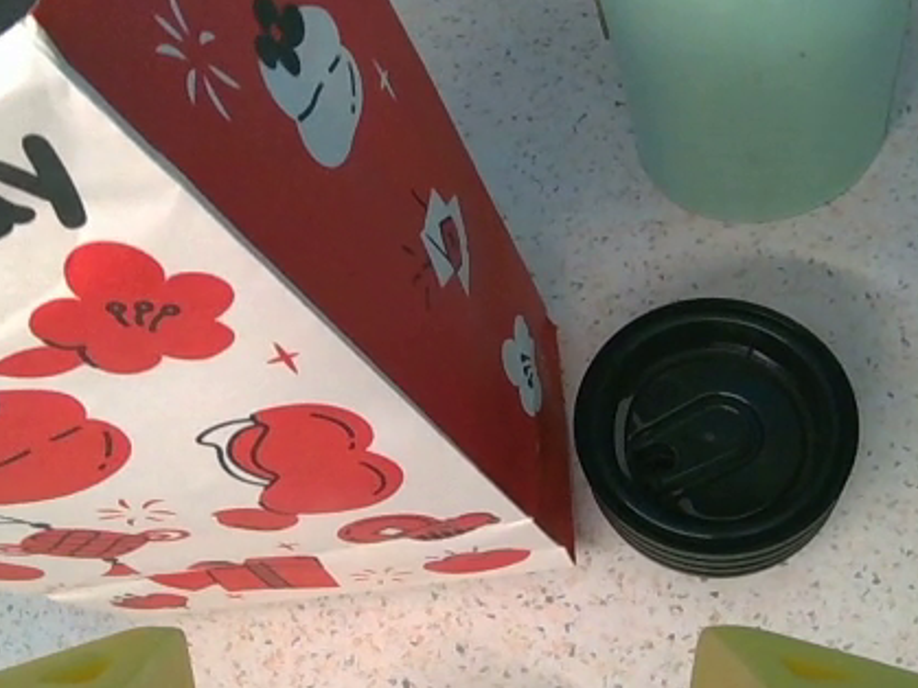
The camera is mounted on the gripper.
**Question:** Sliding the camera sideways to get the cup out of the shot quickest, which way should it move, left or right?
**Answer:** left

**Question:** If this photo were flipped left-to-right, on which side would the bag near (154, 318) appear, right or left?
**Answer:** right

**Question:** If a scanner read this picture from top to bottom, which of the black lid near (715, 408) or the cup would get scanned first?
**Answer:** the cup

